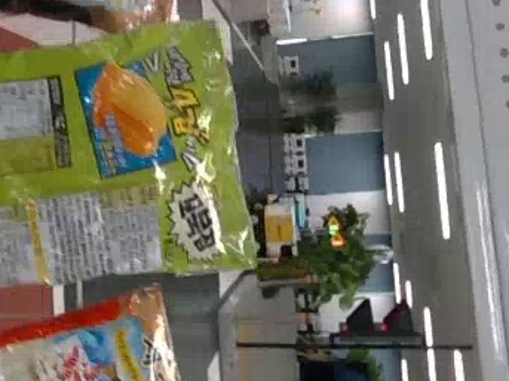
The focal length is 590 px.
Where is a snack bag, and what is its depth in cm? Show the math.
Location: (48, 165)
Edge pixels: (43, 49), (74, 280)
Apparent size = sqrt((74 - 43)^2 + (280 - 49)^2) = 233 px
True size: about 14.2 cm
Distance = focal length * true size / apparent size = 590 * 14.2 / 233 = 36.0 cm
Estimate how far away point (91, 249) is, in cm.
35.5
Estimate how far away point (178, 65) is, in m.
0.38
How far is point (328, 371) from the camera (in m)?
7.64
